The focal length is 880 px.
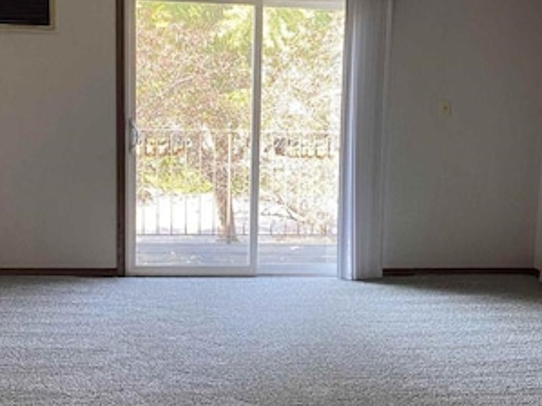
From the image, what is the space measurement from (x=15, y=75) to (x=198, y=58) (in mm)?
1175

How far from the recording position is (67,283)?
563 cm

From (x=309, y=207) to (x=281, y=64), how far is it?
1.02m

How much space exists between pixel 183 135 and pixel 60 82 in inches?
33.9

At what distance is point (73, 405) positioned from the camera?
3.50m

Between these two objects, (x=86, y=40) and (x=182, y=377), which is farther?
(x=86, y=40)

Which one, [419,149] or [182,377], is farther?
[419,149]

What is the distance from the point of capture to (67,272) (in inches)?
232

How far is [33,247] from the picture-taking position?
585cm

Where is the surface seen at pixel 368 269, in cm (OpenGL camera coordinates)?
(67, -45, -599)

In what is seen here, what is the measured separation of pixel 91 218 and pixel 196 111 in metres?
1.00

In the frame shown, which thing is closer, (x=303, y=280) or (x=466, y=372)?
(x=466, y=372)

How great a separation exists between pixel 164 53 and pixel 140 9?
12.3 inches

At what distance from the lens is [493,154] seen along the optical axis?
20.1 feet

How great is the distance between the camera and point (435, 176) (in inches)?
240

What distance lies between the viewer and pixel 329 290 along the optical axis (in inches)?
221

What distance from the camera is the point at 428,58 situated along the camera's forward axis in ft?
19.7

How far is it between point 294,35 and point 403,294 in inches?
74.0

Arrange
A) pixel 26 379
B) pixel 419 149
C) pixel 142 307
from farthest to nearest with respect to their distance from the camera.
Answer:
pixel 419 149 > pixel 142 307 > pixel 26 379

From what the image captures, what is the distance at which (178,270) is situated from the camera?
6.00m

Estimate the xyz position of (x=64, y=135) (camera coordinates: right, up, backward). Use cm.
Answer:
(-134, 44, -577)

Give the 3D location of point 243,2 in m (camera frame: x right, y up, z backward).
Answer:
(-0.18, 1.31, -5.83)

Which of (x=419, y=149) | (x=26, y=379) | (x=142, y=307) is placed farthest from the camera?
(x=419, y=149)
